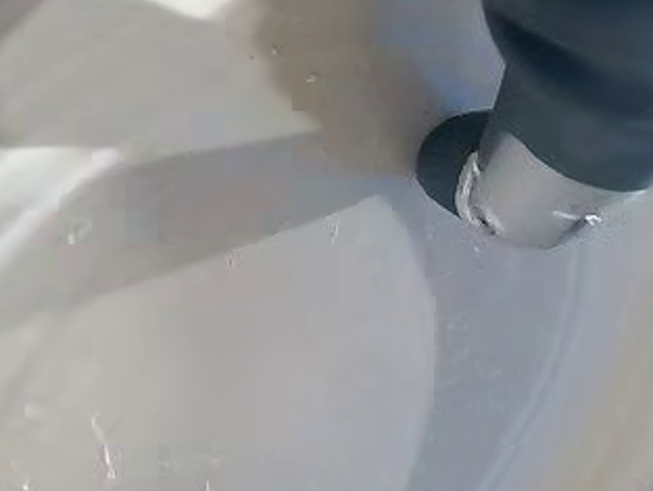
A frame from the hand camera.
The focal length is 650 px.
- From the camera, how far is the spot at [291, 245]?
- 0.125 m.
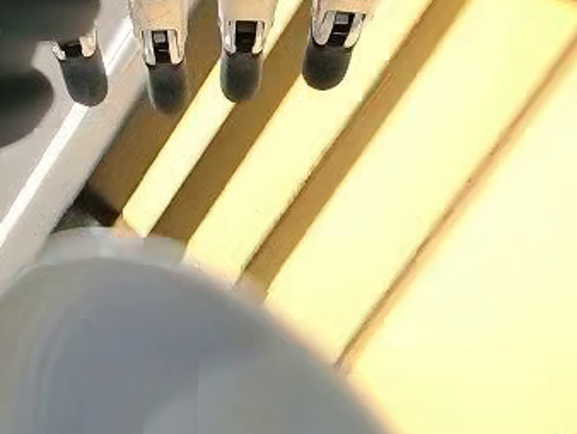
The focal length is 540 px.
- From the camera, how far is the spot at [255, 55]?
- 0.184 m.
